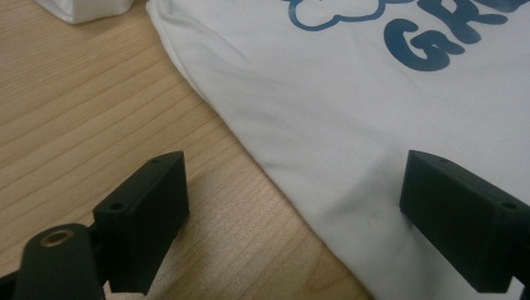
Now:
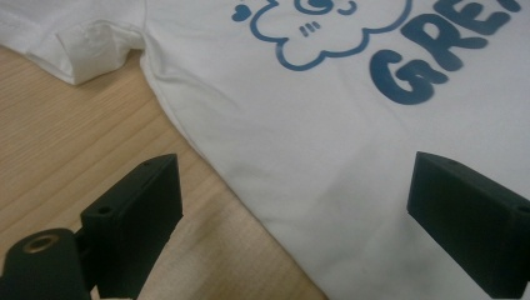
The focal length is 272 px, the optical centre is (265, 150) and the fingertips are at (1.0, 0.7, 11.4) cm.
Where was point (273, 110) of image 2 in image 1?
[281, 64]
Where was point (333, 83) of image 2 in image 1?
[345, 44]
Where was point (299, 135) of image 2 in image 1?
[306, 89]
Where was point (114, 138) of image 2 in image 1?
[108, 79]
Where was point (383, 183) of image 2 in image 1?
[392, 141]
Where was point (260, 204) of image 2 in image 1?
[262, 148]
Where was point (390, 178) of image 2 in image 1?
[400, 137]
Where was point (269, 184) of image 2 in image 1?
[273, 130]
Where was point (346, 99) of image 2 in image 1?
[358, 60]
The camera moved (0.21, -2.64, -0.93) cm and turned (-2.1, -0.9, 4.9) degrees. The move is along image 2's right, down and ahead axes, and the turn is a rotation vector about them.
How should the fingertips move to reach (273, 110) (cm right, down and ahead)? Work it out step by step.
Match in image 1: (281, 64)
Lens distortion: small
With the camera's turn undone = (281, 64) rotated by (2.1, 0.9, -4.9) degrees = (278, 52)
Disparity in y = 52 - 110 = -58 px
Pixels from centre = 52 - 150 = -98 px
Depth = (focal length × move down - pixels from centre × move ahead) / disparity = (272 × (-2.64) - (-98) × (-0.93)) / (-58) = (-718.08 - 91.14) / (-58) = -809.22 / (-58) = 14.0 cm
Right of the camera = (x - centre x) × depth / focal length = (273 - 265) × 14.0 / 272 = 0.4 cm
Down from the camera = (y - centre y) × depth / focal length = (110 - 150) × 14.0 / 272 = -2.1 cm
Offset = (right, down, depth) - fingertips = (0.4, -2.1, 14.0) - (1.0, 0.7, 11.4) = (-0.6, -2.8, 2.6) cm
Between the fingers? no
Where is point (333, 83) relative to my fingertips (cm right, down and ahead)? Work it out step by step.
Match in image 1: (345, 44)
Lens distortion: small
With the camera's turn undone = (345, 44) rotated by (2.1, 0.9, -4.9) degrees = (341, 25)
Disparity in y = 25 - 83 = -58 px
Pixels from centre = 25 - 150 = -125 px
Depth = (focal length × move down - pixels from centre × move ahead) / disparity = (272 × (-2.64) - (-125) × (-0.93)) / (-58) = (-718.08 - 116.25) / (-58) = -834.33 / (-58) = 14.4 cm
Right of the camera = (x - centre x) × depth / focal length = (333 - 265) × 14.4 / 272 = 3.6 cm
Down from the camera = (y - centre y) × depth / focal length = (83 - 150) × 14.4 / 272 = -3.5 cm
Offset = (right, down, depth) - fingertips = (3.6, -3.5, 14.4) - (1.0, 0.7, 11.4) = (2.6, -4.2, 3.0) cm
Between the fingers? no
